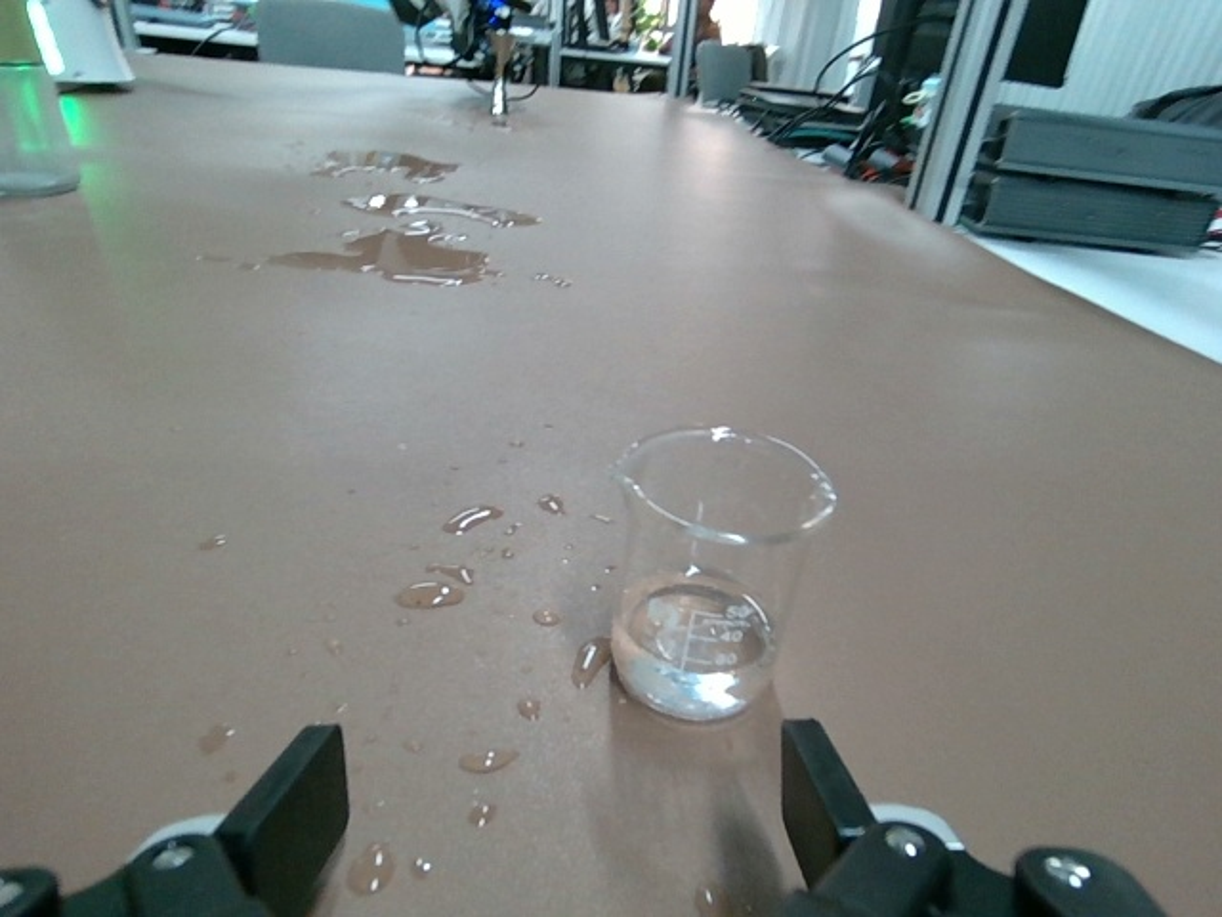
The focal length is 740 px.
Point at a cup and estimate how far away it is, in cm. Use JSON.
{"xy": [728, 505], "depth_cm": 19.3}
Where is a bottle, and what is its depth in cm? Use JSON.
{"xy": [41, 167], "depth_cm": 52.9}
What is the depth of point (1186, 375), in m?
0.443
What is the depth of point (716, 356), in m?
0.397
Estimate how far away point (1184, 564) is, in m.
0.270
